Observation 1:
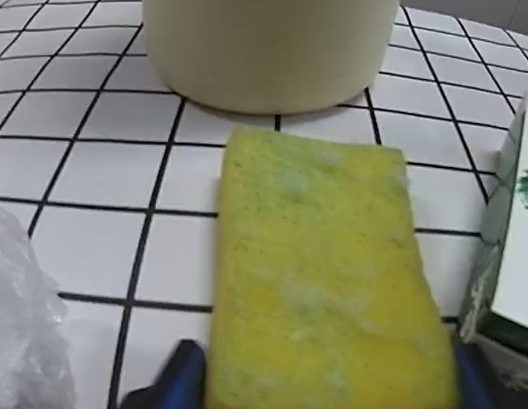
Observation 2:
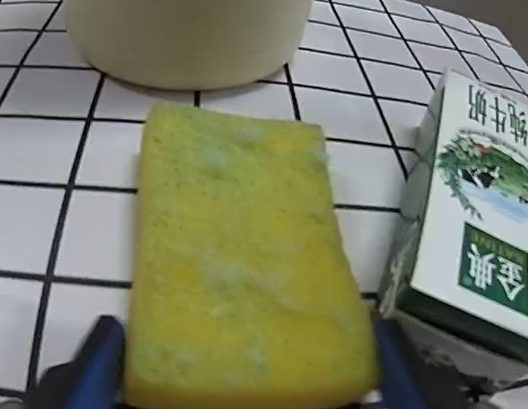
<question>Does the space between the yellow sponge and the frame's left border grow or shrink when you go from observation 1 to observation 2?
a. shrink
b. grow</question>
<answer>a</answer>
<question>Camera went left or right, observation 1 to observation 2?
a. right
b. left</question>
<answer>a</answer>
